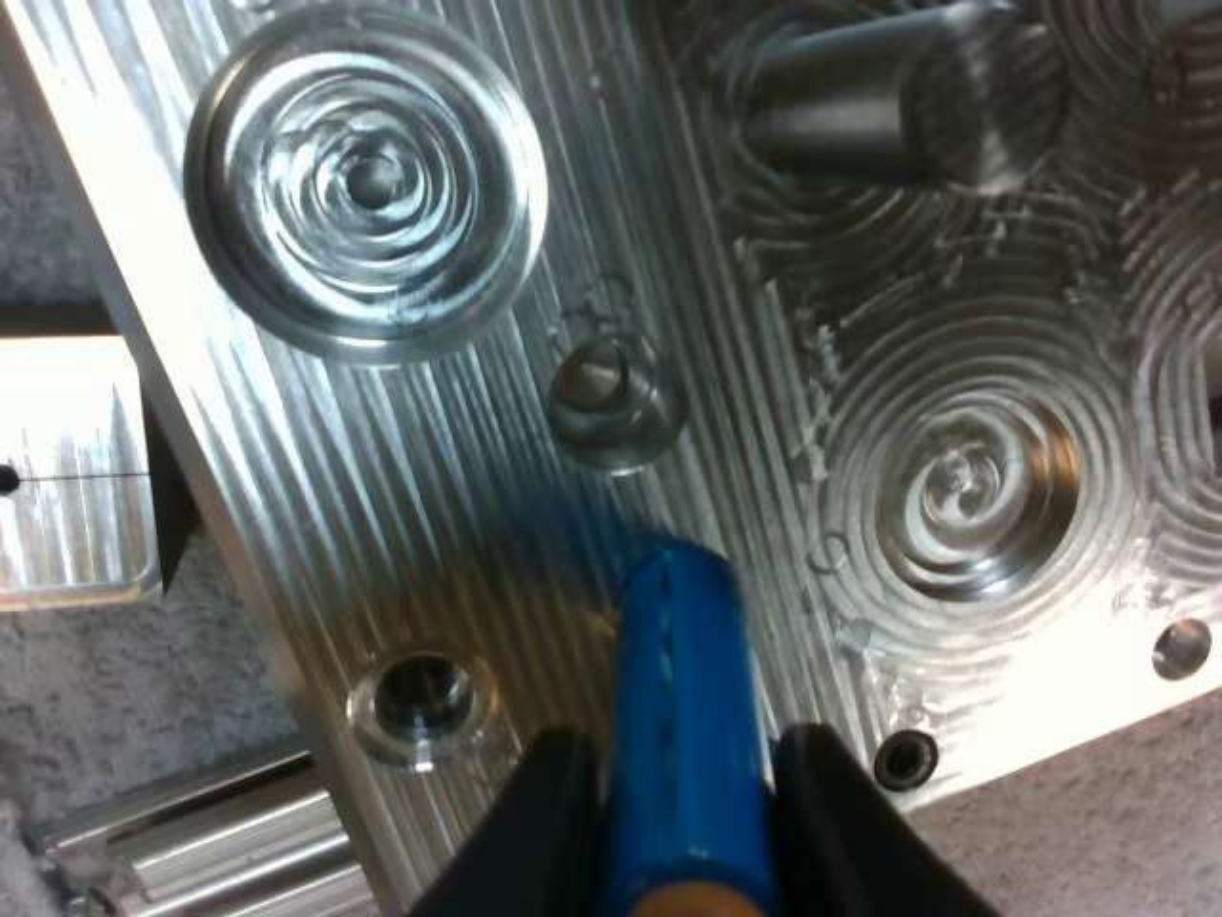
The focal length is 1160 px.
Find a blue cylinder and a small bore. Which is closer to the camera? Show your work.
Blue cylinder: at (690, 791), depth ≈ 10.2 cm
Small bore: at (905, 763), depth ≈ 17.7 cm
Comparison: 10.2 < 17.7
Closer: blue cylinder
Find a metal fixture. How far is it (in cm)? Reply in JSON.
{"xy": [913, 363], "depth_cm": 15.8}
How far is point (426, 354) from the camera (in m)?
0.14
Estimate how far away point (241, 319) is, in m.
0.14
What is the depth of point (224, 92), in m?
0.13
